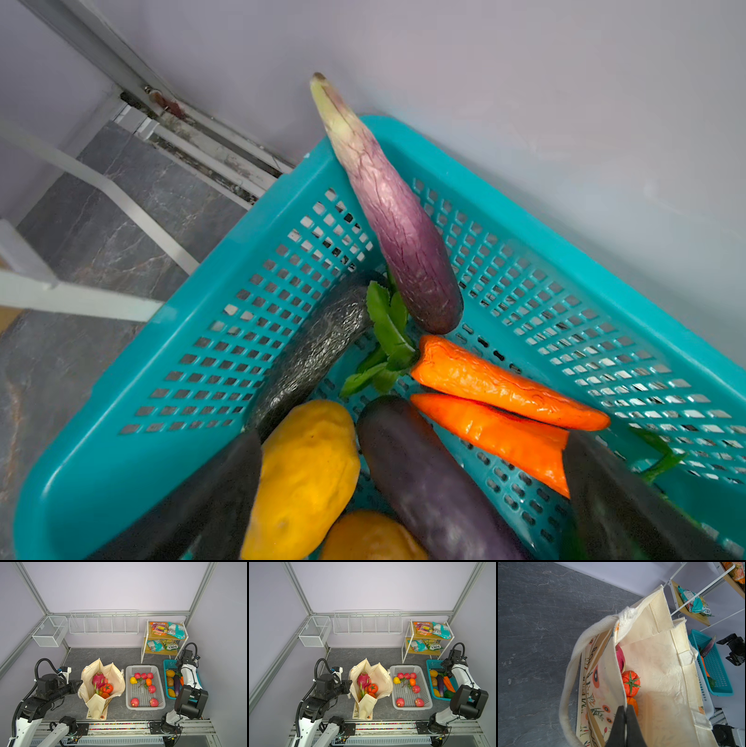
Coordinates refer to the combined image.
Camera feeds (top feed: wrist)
1. how much further forward from the fingertips to the dark eggplant at (424, 484)
Answer in m. Answer in JSON.
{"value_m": 0.053}
2. Tell me if the tool tip is pointed at the paler eggplant at (395, 223) with no more than 0.01 meters of miss. Answer in JSON.
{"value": false}
3. what's the in-plane offset to the teal basket at (104, 465) from the tool tip's line
Answer in m. Answer in JSON. Count right and down as positive.
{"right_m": -0.155, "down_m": 0.068}
4. How far back from the lens is the teal basket at (104, 465)? Answer in m. Answer in JSON.
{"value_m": 0.160}
5. Give me the in-plane correction for aiming the gripper at the yellow fruit at (304, 474). Answer in m. Answer in JSON. Use signs: + is right and down.
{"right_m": -0.061, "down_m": 0.094}
6. How far should you strafe to line up with the dark eggplant at (424, 484)? Answer in m. Answer in JSON. Count right as positive.
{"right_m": 0.010}
7. In the direction the gripper is pointing, how far off is the paler eggplant at (395, 223)? Answer in m. Answer in JSON.
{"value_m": 0.107}
8. From the gripper's perspective, how far above or below its aim is the dark eggplant at (424, 484)? Answer in m. Answer in JSON. Count down as positive.
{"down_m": 0.105}
